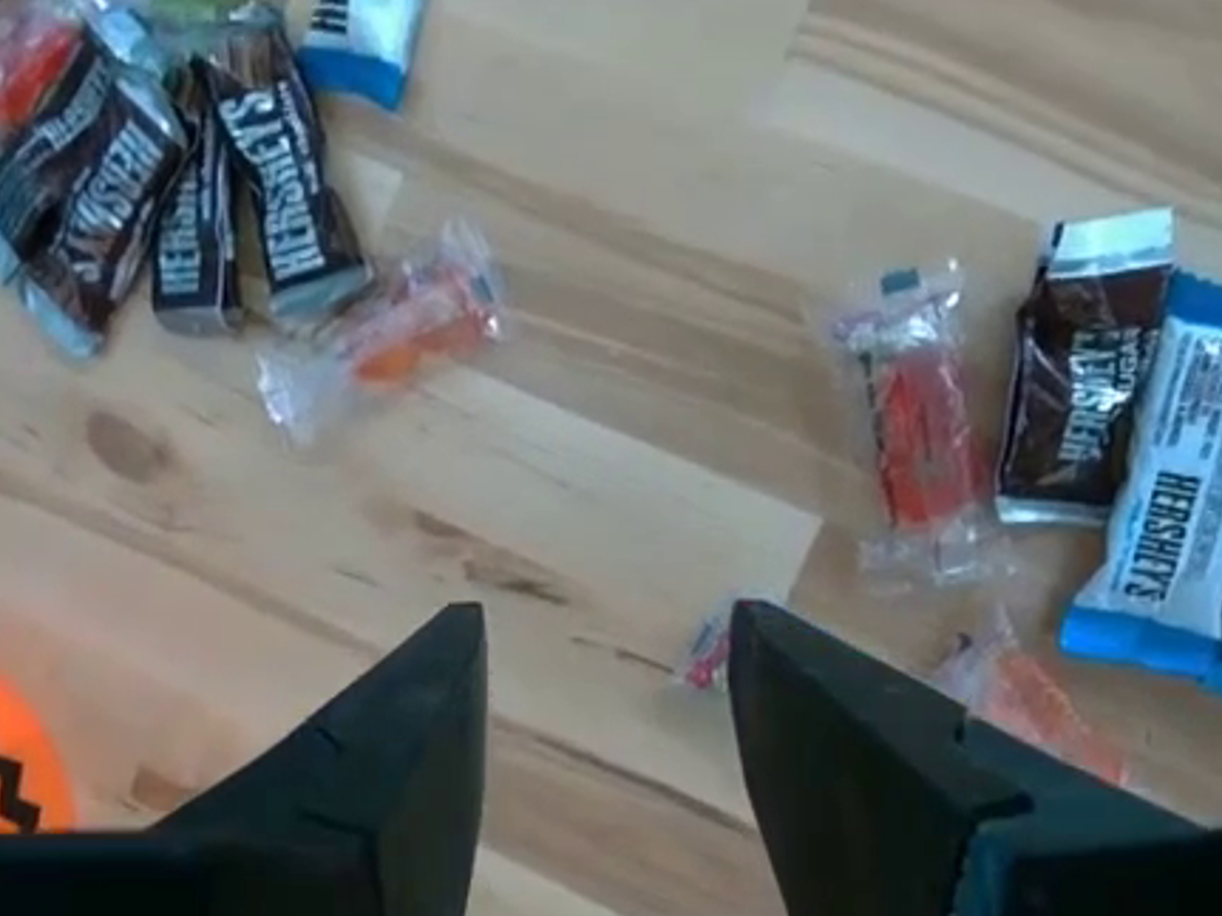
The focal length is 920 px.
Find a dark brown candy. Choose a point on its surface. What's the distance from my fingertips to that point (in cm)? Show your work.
Where the fingertips would meet: at (624, 638), depth ≈ 10.9 cm
Dark brown candy: at (1092, 313), depth ≈ 21.3 cm
Forward = object depth − fingertip depth = 21.3 − 10.9 = 10.4 cm
Right of the fingertips ≈ 12.0 cm
Down from the fingertips ≈ -5.8 cm
Straight-line distance = √(forward² + right² + down²) = √(10.4² + 12.0² + (-5.8)²) = 16.9 cm
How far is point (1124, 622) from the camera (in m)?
0.22
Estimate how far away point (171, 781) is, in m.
0.30
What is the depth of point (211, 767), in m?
0.30
